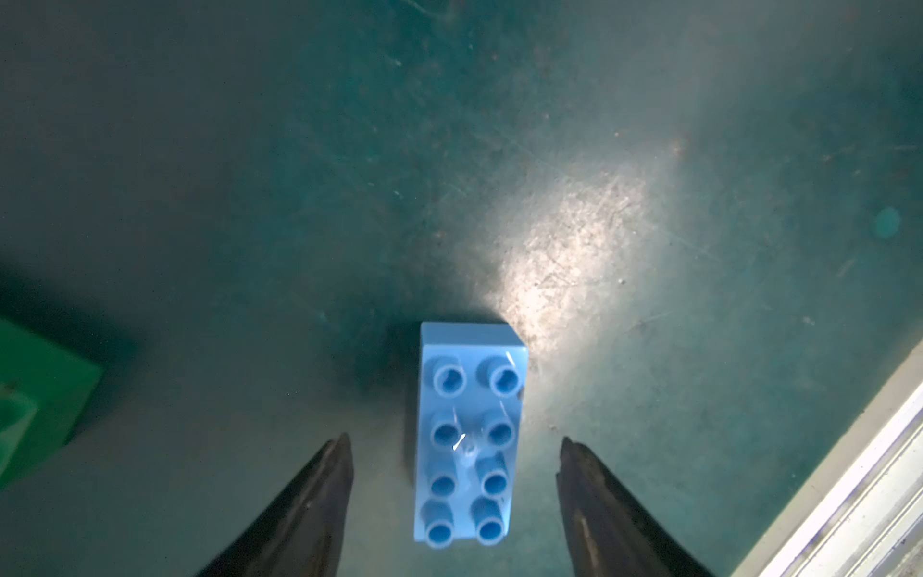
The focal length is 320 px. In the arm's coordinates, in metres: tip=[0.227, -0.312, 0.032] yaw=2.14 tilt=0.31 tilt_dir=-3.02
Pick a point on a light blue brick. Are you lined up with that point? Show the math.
Light blue brick: pixel (469, 400)
Spot straight below the gripper: (458, 463)
Offset right in the image: about 0.004 m
Offset up in the image: about 0.018 m
Image right, in the arm's axes = (cos(yaw), sin(yaw)) = (cos(2.14), sin(2.14)) = (-0.539, 0.842)
Image up, in the arm's axes = (-sin(yaw), cos(yaw)) = (-0.842, -0.539)
Move = offset right * image right + offset up * image up = 0.004 * (-0.539, 0.842) + 0.018 * (-0.842, -0.539) = (-0.017, -0.006) m
Target = tip + move = (0.227, -0.312) + (-0.017, -0.006) = (0.210, -0.318) m
Length of the move = sqrt((-0.017)^2 + (-0.006)^2) = 0.018 m
Lined up (within 0.02 m)? 0.018 < 0.02, so yes
